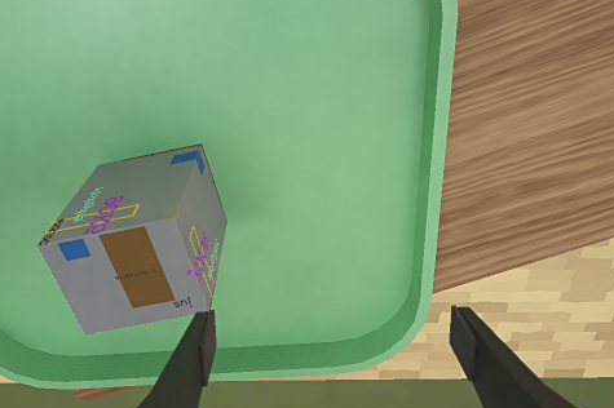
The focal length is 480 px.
Q: Calculate the gripper-frame translation, excluding approach, that aligns the gripper with the tray at <220, 63>. Measure in centimeters. No need to be exact. Answer in a sentence.
A: The end effector points straight at the tray at <220, 63> after shifting 5 centimeters to the left and 6 centimeters up.
Q: Is the box at <140, 240> on the left or right of the gripper as seen in the photo? Answer in a sentence.
A: The lateral correction needed for the box at <140, 240> is to the left.
Q: Gripper-to-spot at <423, 351> alignment offset, please. Measure in centimeters. No need to be exact. Answer in a sentence.
A: Before approaching the spot at <423, 351>, the arm must first move 8 centimeters to the right and 15 centimeters down.
Q: Based on this wrist cam shot, is the spot at <216, 288> left of where the TCP is now? Answer yes or no.
A: Yes.
